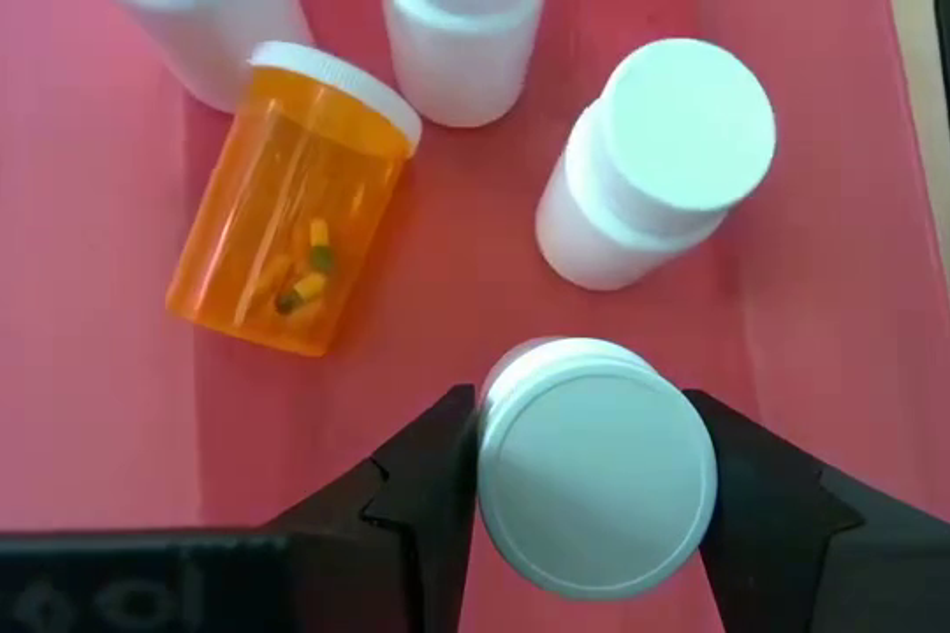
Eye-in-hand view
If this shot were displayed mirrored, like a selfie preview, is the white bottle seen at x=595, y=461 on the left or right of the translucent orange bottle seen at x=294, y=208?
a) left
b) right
a) left
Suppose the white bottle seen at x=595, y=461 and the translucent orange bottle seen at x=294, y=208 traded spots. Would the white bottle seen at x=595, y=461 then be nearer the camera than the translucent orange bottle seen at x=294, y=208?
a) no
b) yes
a) no
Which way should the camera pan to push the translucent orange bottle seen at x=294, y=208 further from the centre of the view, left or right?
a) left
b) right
b) right
